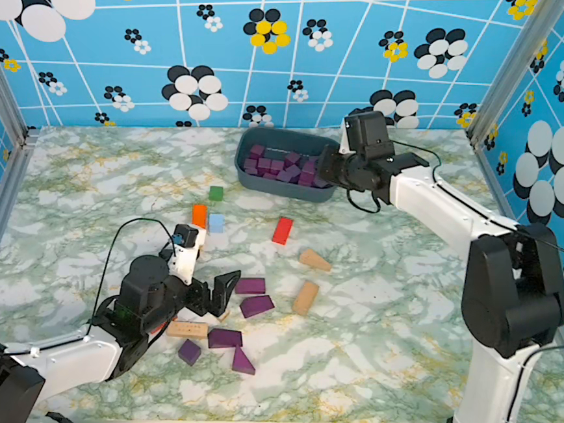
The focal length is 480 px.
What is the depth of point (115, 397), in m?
0.832
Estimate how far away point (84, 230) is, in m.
1.048
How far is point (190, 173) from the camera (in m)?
1.154
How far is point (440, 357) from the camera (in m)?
0.872
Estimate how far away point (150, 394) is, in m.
0.834
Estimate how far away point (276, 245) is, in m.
1.018
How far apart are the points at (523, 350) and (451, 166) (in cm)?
69.1
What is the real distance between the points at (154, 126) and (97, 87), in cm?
17.1
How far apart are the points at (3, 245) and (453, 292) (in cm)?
93.7
